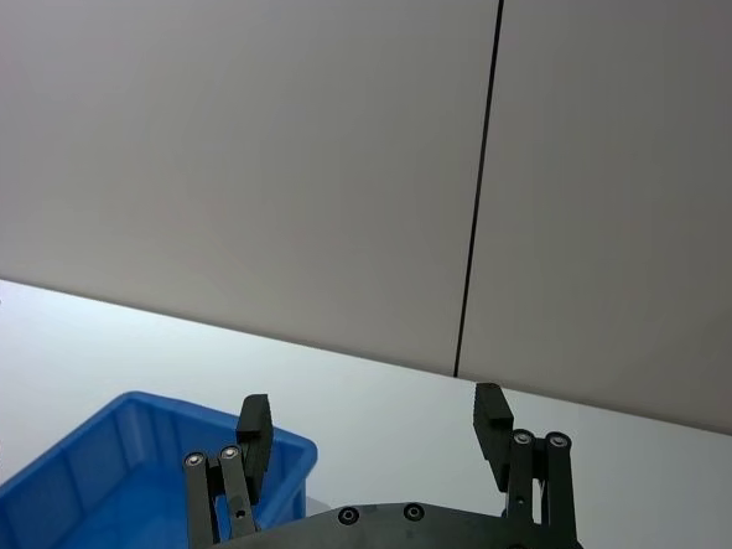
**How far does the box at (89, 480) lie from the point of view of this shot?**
36.4 cm.

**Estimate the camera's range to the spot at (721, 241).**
42.3 cm.

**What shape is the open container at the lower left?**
It looks rectangular with rounded corners.

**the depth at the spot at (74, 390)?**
51.1 cm.

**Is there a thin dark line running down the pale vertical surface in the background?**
Yes, there is.

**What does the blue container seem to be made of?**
It seems to be made of plastic.

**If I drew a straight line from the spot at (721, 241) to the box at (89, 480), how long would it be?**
55.4 cm.

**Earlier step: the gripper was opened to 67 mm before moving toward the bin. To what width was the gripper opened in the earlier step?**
67 mm

